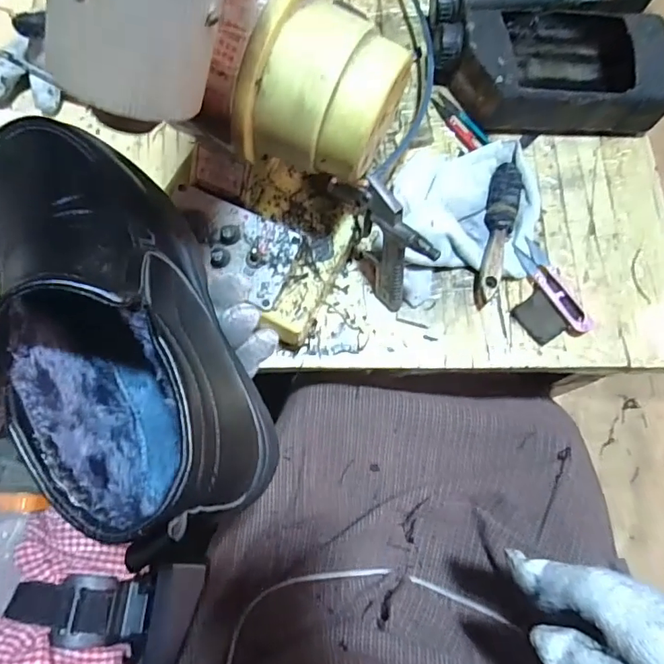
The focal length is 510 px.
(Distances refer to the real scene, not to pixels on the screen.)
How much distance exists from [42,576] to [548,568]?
303mm

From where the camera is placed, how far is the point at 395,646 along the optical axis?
1.314ft

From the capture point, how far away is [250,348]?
324mm

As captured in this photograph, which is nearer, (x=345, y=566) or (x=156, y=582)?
(x=156, y=582)

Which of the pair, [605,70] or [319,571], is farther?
[605,70]

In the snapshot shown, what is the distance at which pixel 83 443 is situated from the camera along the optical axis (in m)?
0.229

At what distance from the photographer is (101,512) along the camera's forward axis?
0.708 ft

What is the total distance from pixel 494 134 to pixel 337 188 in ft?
0.706

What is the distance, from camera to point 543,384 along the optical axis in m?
0.642

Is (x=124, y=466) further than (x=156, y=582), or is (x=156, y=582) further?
(x=156, y=582)

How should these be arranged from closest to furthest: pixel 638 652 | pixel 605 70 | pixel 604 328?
pixel 638 652 → pixel 604 328 → pixel 605 70

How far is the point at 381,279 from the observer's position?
0.450 m

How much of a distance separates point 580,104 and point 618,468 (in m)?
0.719

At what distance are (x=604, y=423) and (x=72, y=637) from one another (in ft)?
3.108

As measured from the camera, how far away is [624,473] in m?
0.956

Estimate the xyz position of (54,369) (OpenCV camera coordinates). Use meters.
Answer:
(-0.137, 0.018, 0.244)

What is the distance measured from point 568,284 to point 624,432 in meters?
0.623

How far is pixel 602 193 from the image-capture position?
1.701ft

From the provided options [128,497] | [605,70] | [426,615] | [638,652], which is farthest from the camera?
[605,70]

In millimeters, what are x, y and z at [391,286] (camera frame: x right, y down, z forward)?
(52, -41, 447)

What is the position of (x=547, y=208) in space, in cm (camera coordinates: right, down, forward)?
(21.4, -12.3, 50.9)

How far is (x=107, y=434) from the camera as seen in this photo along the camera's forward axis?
25.5cm

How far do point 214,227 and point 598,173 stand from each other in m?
0.396
